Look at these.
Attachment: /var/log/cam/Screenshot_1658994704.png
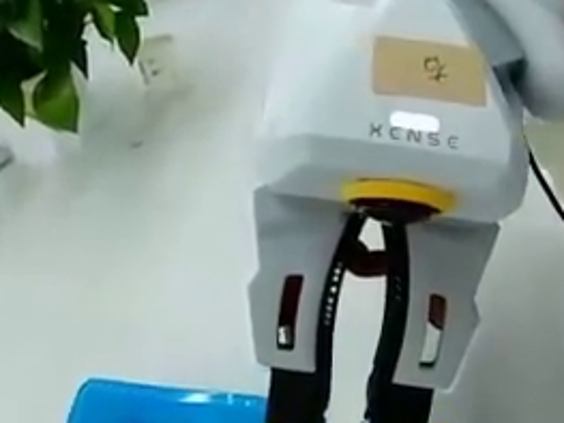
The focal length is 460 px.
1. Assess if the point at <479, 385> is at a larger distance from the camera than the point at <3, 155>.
no
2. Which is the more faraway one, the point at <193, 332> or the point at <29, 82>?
the point at <29, 82>
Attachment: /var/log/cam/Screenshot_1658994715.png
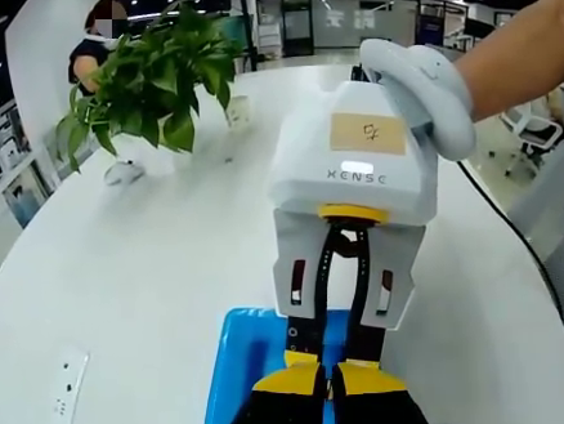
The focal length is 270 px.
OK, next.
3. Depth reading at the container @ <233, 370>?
7.5 inches, roughly.
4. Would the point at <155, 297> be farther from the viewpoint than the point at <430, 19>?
no
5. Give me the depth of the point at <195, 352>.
Estimated at 9.4 inches.
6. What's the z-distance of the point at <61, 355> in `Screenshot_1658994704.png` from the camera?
The depth is 12.6 inches.
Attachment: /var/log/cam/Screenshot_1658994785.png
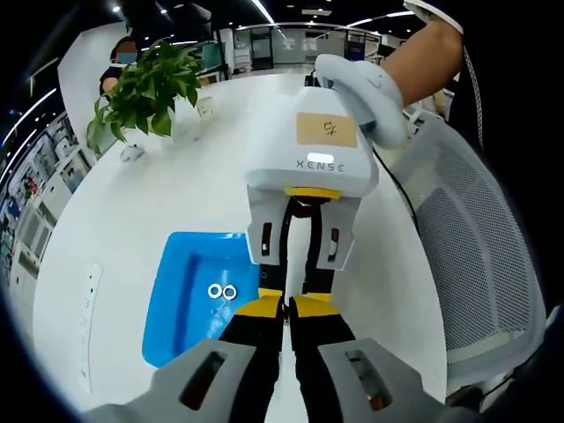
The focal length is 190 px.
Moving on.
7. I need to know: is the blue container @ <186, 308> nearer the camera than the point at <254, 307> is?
no
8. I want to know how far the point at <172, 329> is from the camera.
Estimated at 6.4 inches.
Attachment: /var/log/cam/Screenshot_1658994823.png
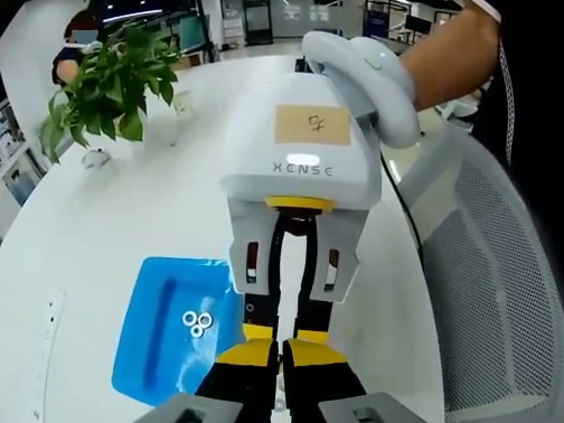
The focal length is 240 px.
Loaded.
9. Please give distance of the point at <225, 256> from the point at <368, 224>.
Estimated: 8.4 inches.
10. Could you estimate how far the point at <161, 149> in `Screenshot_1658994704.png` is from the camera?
The point at <161, 149> in `Screenshot_1658994704.png` sits about 21.6 inches away.
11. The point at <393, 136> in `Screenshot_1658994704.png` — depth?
It's 3.6 inches away.
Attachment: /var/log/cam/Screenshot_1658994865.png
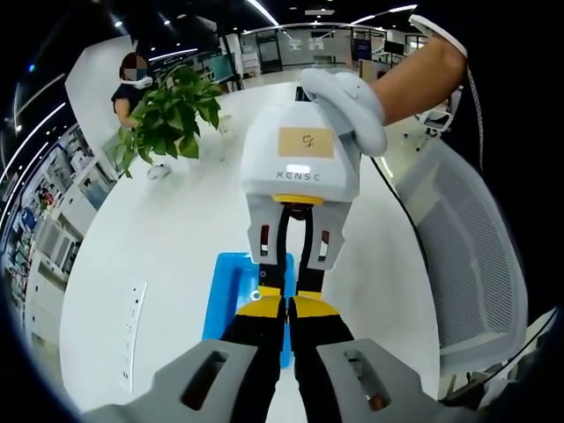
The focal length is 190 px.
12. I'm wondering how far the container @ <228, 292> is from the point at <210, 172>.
Roughly 15.2 inches in a straight line.
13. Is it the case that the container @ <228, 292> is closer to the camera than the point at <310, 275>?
no
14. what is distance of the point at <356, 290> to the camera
It's roughly 10.5 inches from the lens.
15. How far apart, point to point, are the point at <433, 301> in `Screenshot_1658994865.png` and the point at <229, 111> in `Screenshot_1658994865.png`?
Straight line: 46.6 inches.
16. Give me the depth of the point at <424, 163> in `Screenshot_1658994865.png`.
About 12.3 inches from the camera.
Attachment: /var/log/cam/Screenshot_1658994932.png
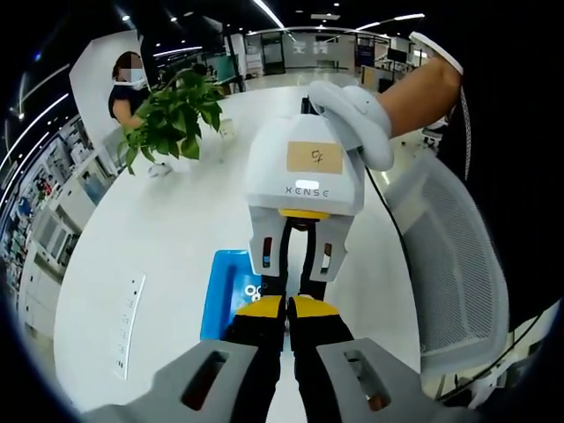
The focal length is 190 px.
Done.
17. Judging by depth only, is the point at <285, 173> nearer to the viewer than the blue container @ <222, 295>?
yes
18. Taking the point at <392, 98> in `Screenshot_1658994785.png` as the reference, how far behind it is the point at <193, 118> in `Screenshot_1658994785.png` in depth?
21.9 inches.
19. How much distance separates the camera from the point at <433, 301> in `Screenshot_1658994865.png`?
It's about 8.5 inches away.
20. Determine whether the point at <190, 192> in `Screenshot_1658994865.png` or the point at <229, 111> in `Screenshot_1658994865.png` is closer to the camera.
Pretty sure it's the point at <190, 192> in `Screenshot_1658994865.png`.
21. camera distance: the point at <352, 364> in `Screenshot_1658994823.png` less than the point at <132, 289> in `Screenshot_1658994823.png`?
yes
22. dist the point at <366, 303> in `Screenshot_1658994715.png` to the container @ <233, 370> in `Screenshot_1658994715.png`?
Straight line: 5.0 inches.
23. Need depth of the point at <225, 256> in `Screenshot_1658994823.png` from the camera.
12.4 inches or so.
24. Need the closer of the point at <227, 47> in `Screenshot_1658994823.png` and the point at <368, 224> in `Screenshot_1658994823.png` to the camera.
Going with the point at <368, 224> in `Screenshot_1658994823.png`.
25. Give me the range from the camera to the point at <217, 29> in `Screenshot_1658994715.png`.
The point at <217, 29> in `Screenshot_1658994715.png` sits about 16.2 inches away.
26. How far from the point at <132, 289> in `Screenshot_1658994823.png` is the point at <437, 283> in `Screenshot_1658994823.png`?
I get 17.8 inches.
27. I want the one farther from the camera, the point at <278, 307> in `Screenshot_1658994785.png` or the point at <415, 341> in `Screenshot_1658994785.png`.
I think the point at <415, 341> in `Screenshot_1658994785.png`.
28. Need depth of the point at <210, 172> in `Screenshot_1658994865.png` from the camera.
That's 21.1 inches.
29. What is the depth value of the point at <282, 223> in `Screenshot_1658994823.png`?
Roughly 5.9 inches.
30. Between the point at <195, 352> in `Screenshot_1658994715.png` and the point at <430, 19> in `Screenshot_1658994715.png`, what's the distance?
~264.9 inches
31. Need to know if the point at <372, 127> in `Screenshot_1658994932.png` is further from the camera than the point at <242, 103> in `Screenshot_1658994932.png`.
no
